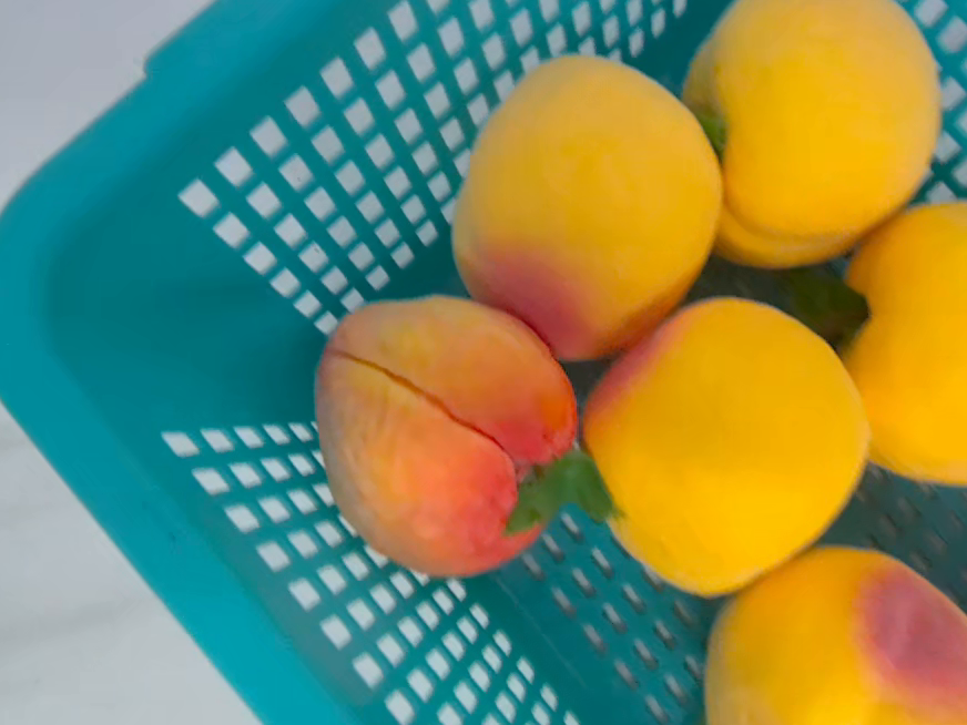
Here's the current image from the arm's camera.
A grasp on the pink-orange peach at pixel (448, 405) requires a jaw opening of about 0.066 meters.
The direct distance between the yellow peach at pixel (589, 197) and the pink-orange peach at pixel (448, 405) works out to 0.060 meters.
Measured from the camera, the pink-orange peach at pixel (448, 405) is 0.182 meters away.
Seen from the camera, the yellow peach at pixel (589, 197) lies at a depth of 0.188 meters.
